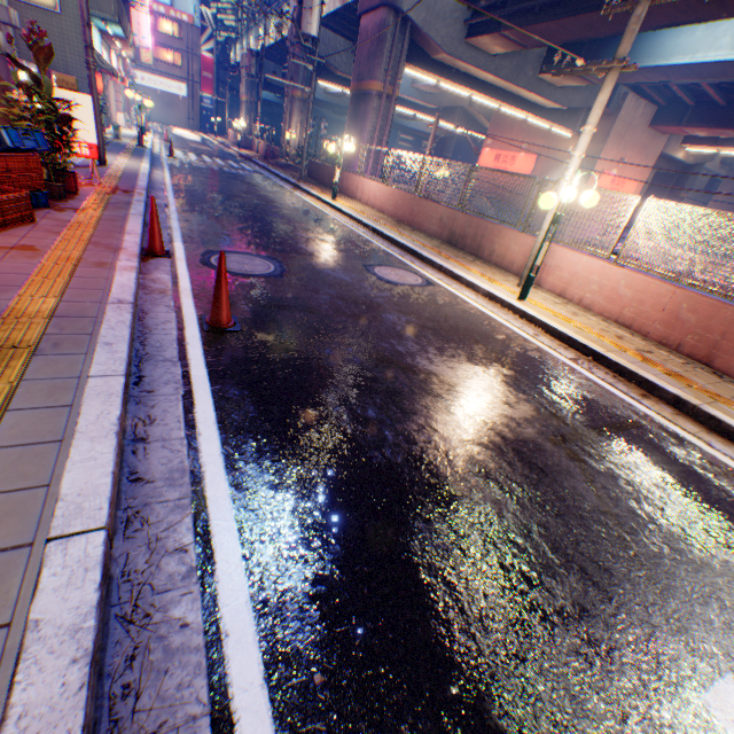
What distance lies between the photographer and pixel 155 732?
4.50 ft

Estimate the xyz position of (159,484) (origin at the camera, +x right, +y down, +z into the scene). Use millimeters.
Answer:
(-1286, 730, 2279)

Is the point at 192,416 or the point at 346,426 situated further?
the point at 346,426

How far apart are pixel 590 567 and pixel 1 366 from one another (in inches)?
169

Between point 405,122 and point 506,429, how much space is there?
6192 cm

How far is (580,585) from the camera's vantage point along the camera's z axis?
2.32m

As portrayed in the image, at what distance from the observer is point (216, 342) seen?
3.92 metres

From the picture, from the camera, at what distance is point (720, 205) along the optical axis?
38.6 metres

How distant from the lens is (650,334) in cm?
680

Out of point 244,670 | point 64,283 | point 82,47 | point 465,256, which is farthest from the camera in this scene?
point 82,47

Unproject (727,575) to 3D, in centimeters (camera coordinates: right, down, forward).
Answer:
(261, 150, 265)

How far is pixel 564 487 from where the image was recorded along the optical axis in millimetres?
3096

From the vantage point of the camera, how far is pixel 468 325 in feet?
20.2

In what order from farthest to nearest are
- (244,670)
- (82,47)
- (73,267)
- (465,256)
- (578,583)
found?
1. (82,47)
2. (465,256)
3. (73,267)
4. (578,583)
5. (244,670)

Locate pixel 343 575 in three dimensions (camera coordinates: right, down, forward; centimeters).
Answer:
(-13, 116, 205)

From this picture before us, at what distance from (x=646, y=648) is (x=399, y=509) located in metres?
1.54

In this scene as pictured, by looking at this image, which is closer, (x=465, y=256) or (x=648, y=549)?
(x=648, y=549)

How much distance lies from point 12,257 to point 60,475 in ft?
12.1

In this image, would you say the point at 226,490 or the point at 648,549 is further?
the point at 648,549

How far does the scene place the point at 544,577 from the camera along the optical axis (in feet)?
7.59

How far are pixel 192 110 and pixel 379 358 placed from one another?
6495 centimetres

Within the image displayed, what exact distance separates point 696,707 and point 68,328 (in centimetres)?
491

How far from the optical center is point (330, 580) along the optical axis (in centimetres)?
201
